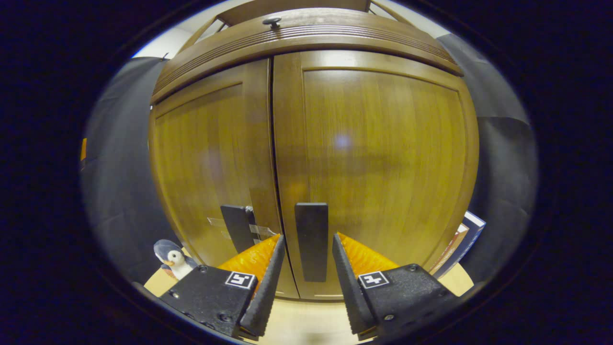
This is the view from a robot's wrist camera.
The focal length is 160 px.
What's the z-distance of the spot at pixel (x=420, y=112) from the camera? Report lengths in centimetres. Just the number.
12.6

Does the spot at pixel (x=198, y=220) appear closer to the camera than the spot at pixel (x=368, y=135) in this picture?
no

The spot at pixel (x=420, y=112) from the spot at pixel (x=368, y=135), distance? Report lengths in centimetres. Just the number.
7.9

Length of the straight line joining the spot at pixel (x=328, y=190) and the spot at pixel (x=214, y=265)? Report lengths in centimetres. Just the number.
32.5

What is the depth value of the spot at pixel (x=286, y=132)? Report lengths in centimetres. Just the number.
14.5

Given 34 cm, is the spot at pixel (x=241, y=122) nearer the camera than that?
yes

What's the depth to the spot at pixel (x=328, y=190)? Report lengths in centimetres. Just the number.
16.1

